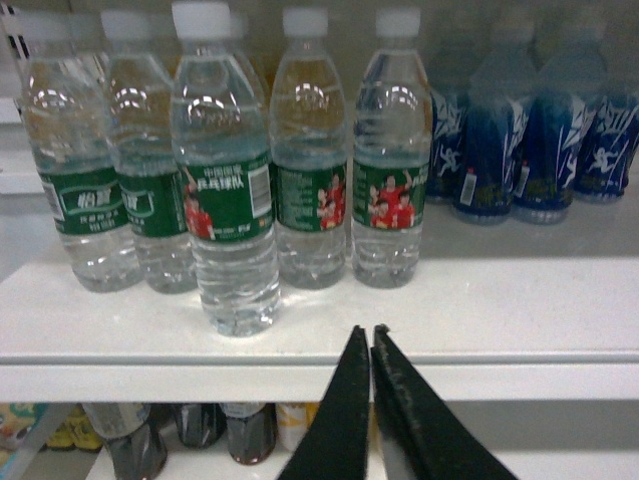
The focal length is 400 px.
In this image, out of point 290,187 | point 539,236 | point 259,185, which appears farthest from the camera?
point 539,236

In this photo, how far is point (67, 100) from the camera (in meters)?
0.301

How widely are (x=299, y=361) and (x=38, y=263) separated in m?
0.310

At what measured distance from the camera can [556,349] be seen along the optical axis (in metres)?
0.295

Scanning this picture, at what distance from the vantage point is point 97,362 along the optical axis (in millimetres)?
303

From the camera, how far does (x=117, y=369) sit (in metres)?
0.297

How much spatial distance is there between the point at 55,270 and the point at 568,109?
0.551m

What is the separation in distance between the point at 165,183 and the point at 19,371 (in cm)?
17.7

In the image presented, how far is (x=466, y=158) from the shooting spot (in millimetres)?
464

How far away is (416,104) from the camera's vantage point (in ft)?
0.979

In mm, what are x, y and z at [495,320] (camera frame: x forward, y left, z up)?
(325, -145, -67)

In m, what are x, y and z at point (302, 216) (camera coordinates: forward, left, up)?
(0.329, 0.013, 0.019)

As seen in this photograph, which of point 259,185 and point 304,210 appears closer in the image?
point 259,185

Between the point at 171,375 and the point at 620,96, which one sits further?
the point at 620,96

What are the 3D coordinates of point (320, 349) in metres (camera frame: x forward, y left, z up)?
(0.301, -0.001, -0.083)

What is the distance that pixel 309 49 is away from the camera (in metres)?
0.291

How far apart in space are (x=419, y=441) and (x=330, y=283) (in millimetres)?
305

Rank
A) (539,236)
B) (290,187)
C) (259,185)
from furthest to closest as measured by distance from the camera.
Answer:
1. (539,236)
2. (290,187)
3. (259,185)

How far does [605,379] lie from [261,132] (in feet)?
1.004

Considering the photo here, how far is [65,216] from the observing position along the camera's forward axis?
0.328m

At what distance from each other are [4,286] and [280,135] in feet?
1.003

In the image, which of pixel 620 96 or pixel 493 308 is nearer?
pixel 493 308

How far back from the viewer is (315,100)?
0.301m
